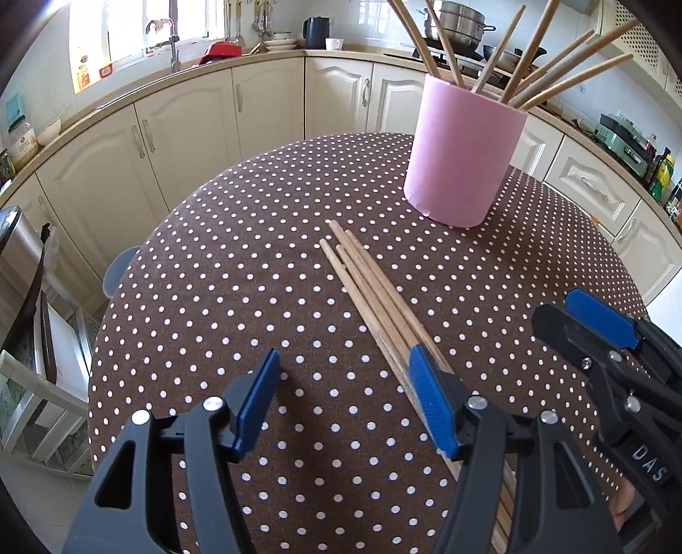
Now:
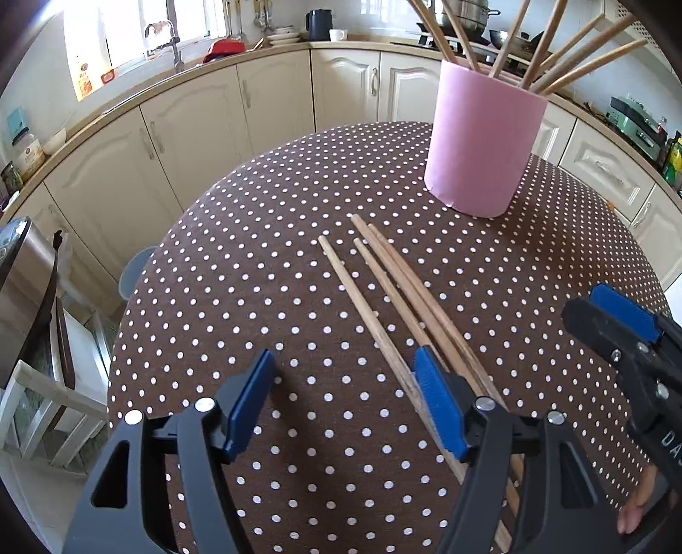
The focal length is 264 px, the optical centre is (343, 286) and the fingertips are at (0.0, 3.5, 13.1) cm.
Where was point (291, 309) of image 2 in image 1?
[267, 308]
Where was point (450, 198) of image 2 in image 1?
[427, 208]
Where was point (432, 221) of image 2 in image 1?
[408, 229]
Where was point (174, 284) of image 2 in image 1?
[157, 280]
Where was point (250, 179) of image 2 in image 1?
[235, 182]
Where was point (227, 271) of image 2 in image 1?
[209, 270]
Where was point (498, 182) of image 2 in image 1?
[474, 193]
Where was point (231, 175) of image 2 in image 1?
[217, 178]
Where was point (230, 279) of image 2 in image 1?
[211, 277]
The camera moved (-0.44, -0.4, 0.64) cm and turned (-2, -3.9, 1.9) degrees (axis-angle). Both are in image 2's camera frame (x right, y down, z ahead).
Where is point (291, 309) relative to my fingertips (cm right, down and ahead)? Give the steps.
Same point in image 1: (267, 308)
Lens distortion: small
Corrected for the turn = (267, 308) rotated by (2, 3.9, -1.9) degrees = (287, 301)
Parallax in y = 301 - 309 = -8 px, too small to triangulate
Estimated depth ≈ 13.9 cm
Right of the camera = (x - centre x) * depth / focal length = (291 - 343) * 13.9 / 264 = -2.7 cm
Down from the camera = (y - centre y) * depth / focal length = (309 - 286) * 13.9 / 264 = 1.2 cm
Offset = (right, down, depth) - fingertips = (-2.7, 1.2, 13.9) - (0.0, 3.5, 13.1) = (-2.7, -2.3, 0.8) cm
Would the fingertips close on that exact spot? no
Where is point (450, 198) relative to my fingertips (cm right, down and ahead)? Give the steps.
Same point in image 1: (427, 208)
Lens distortion: too large to triangulate
Estimated depth ≈ 18.2 cm
Right of the camera ≈ 8.2 cm
Down from the camera ≈ -6.7 cm
Offset = (right, down, depth) - fingertips = (8.2, -6.7, 18.2) - (0.0, 3.5, 13.1) = (8.2, -10.2, 5.1) cm
Would the fingertips close on that exact spot? no
